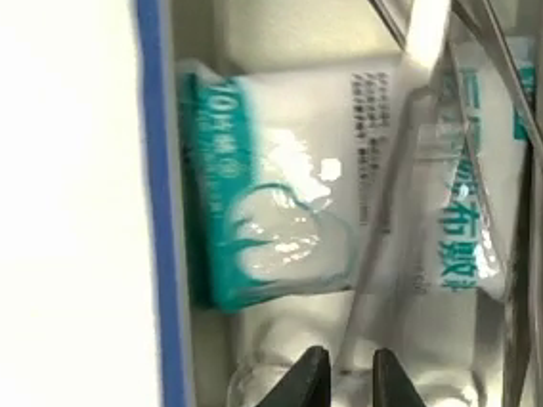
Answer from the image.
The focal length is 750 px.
Depth comparison of point (142, 293) and the white-green packet seen at (259, 195): the farther is point (142, 293).
Taking depth into account, point (360, 365) and the white-green packet seen at (259, 195) are 0.048 metres apart.
As for point (2, 371) and point (360, 365), the farther away is point (2, 371).
The 3D distance between point (2, 371) and point (230, 52) comes to 0.114 metres.
The distance separating point (142, 293) and point (33, 35) is roughly 0.073 metres.
